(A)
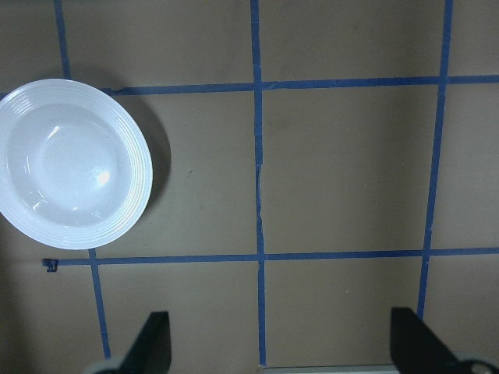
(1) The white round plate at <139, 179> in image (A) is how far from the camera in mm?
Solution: The camera is separated from the white round plate at <139, 179> in image (A) by 473 mm.
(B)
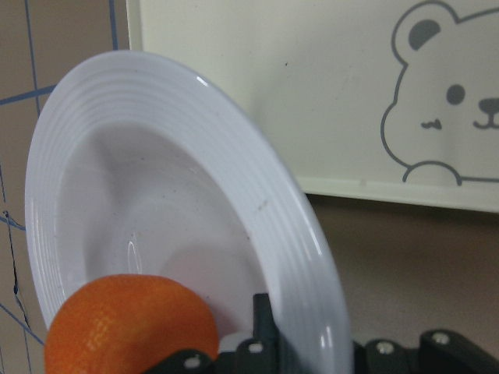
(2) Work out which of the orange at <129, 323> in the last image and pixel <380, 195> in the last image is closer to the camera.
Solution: Of the orange at <129, 323> in the last image and pixel <380, 195> in the last image, the shallower in depth is the orange at <129, 323> in the last image.
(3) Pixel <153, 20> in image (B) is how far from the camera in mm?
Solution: Along the camera's viewing axis, pixel <153, 20> in image (B) is 351 mm out.
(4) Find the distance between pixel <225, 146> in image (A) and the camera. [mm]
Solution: From the look of it, pixel <225, 146> in image (A) is 489 mm from the camera.
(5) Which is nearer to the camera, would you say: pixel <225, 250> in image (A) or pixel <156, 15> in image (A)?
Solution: Between pixel <225, 250> in image (A) and pixel <156, 15> in image (A), the one more in the foreground is pixel <156, 15> in image (A).
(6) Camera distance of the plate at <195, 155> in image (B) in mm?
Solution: The z-distance from the camera to the plate at <195, 155> in image (B) is 136 mm.
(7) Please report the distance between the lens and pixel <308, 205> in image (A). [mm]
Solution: The depth at pixel <308, 205> in image (A) is 507 mm.
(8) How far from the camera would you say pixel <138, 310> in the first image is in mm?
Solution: Pixel <138, 310> in the first image is at a depth of 551 mm.
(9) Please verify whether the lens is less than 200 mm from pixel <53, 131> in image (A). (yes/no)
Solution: no
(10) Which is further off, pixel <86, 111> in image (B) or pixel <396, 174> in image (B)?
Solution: Of pixel <86, 111> in image (B) and pixel <396, 174> in image (B), the camera is farther from pixel <396, 174> in image (B).
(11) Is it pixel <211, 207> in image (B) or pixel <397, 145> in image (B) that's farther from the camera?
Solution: From the camera's viewpoint, the farther of pixel <211, 207> in image (B) and pixel <397, 145> in image (B) is pixel <397, 145> in image (B).
